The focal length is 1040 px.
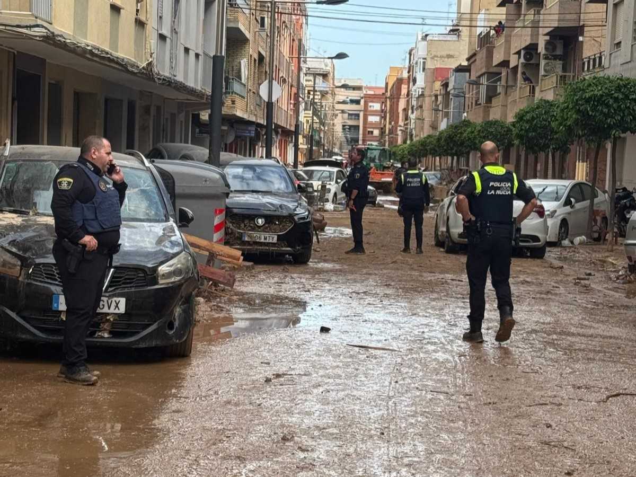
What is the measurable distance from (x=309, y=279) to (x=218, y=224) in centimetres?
157

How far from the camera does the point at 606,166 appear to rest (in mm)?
37688

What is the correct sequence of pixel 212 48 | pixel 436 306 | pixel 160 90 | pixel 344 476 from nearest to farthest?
pixel 344 476 → pixel 436 306 → pixel 160 90 → pixel 212 48

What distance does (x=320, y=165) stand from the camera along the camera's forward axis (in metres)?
53.2

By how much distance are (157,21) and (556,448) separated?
74.3ft

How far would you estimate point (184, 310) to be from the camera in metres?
8.00

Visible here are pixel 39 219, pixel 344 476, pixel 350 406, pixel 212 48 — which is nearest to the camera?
pixel 344 476

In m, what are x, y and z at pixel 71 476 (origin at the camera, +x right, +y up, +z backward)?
(-1.17, -1.13, -4.95)

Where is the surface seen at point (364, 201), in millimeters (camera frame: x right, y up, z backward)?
(844, 672, -18766)

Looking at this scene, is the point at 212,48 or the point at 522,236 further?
the point at 212,48

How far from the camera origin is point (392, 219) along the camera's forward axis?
112 feet

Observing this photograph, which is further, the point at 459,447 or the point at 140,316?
the point at 140,316

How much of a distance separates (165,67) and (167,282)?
832 inches

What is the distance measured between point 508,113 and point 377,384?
53.0 m

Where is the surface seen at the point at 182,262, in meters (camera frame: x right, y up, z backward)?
(-1.05, -0.18, -8.11)

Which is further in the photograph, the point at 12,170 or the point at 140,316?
the point at 12,170

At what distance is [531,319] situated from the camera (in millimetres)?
11258

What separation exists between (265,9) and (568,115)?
1325 inches

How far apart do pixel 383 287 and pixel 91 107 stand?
1221 cm

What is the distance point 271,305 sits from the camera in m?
11.6

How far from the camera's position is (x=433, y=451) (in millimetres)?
5660

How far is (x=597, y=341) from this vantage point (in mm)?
9930

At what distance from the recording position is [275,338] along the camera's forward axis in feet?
30.6
